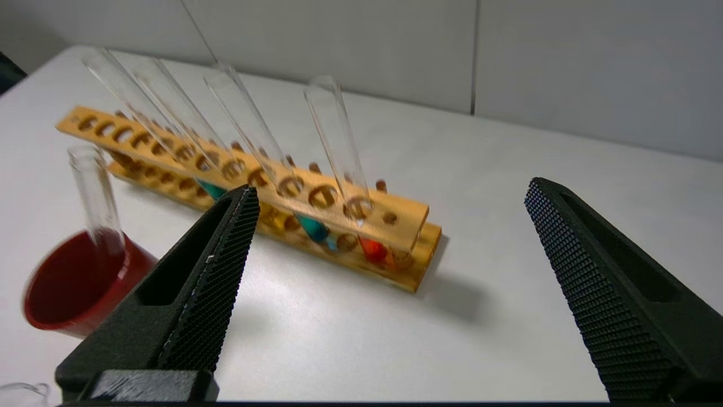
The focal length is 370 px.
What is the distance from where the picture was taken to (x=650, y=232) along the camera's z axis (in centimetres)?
30.0

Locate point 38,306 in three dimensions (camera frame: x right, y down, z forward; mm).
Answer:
(-238, 72, 266)

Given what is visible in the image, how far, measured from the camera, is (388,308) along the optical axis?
30.4 cm

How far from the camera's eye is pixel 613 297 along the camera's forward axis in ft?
0.268

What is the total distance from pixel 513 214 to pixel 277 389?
0.248 m

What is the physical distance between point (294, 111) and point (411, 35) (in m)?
0.181

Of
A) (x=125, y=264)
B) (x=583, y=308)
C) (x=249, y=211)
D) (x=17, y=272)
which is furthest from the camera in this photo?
(x=17, y=272)

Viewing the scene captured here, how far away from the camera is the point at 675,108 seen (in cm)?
30.3

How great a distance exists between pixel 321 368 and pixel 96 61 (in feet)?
0.886

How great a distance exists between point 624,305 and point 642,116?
0.325m

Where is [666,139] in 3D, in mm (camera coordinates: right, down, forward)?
(272, -62, 327)

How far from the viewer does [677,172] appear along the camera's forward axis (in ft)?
1.070

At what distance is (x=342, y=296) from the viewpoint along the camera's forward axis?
317mm

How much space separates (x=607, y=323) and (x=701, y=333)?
1.7 cm

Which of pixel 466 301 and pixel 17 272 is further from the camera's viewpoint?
pixel 17 272

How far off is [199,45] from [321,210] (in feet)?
1.431

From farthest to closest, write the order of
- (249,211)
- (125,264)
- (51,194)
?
(51,194)
(125,264)
(249,211)

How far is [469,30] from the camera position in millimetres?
333

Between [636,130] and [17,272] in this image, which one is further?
[17,272]

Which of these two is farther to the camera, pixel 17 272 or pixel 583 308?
pixel 17 272

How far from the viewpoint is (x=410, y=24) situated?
1.170ft

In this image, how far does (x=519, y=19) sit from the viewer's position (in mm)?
304

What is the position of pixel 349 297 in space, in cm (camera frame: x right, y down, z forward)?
(-1.2, 7.6, 31.5)
